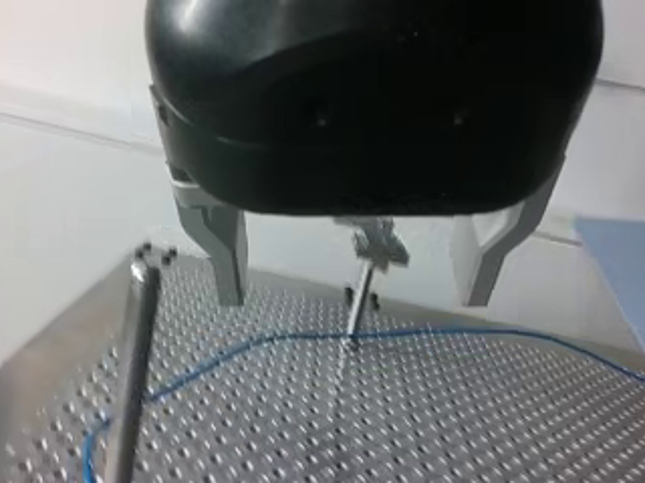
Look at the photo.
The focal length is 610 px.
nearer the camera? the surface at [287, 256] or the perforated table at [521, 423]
perforated table at [521, 423]
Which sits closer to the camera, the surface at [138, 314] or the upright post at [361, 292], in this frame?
surface at [138, 314]
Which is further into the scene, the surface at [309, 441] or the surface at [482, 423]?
surface at [482, 423]
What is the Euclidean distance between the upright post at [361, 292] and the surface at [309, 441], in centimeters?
17.8
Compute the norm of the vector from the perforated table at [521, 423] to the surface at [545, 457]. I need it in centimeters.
4.5
